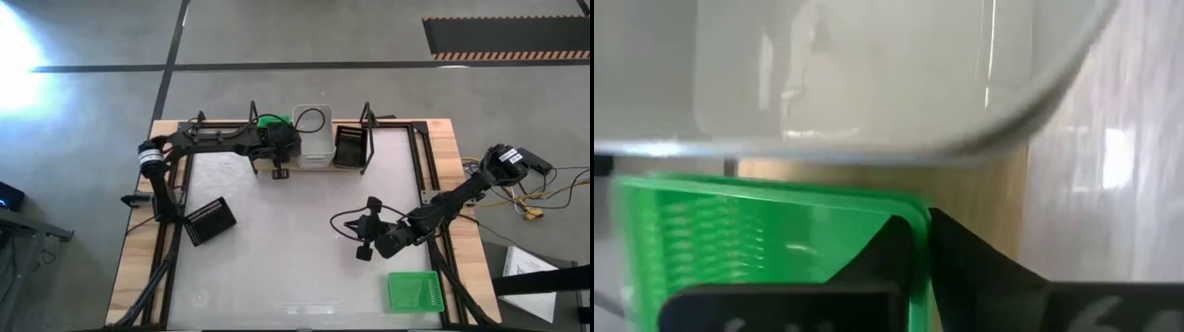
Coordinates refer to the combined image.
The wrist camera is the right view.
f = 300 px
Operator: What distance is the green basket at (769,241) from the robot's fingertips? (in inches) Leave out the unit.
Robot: 5.3
